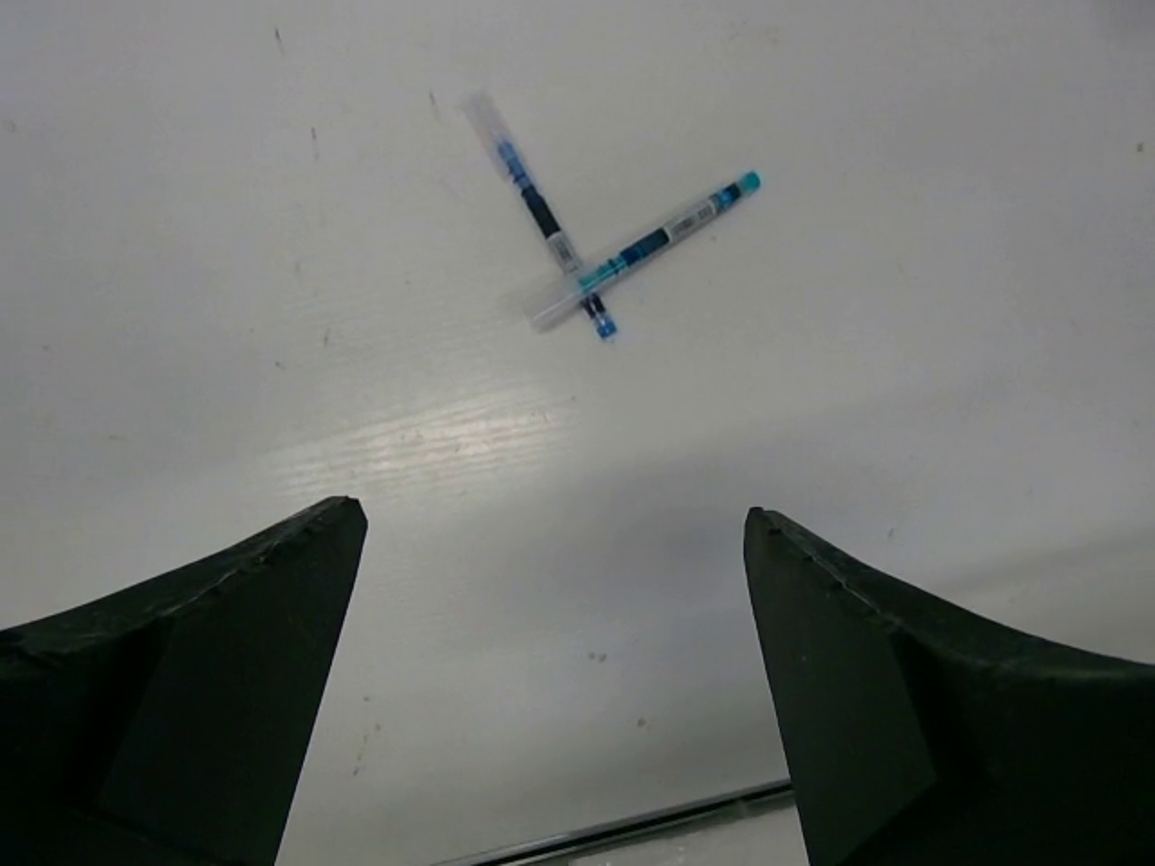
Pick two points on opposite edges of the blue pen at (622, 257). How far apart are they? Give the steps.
Actual span ~ 13.8 cm
Opposite edges: (530, 319), (753, 171)
Span in pixels = sqrt((753 - 530)**2 + (319 - 171)**2) = 268 px
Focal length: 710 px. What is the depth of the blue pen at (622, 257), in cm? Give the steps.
Distance = focal length * actual span / span in pixels = 710 * 13.8 / 268 = 36.6 cm
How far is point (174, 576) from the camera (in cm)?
9.8
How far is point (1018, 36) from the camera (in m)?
0.377
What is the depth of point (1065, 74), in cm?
37.8
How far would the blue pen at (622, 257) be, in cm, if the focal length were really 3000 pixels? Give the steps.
Distance = focal length * actual span / span in pixels = 3000 * 13.8 / 268 = 154.5 cm
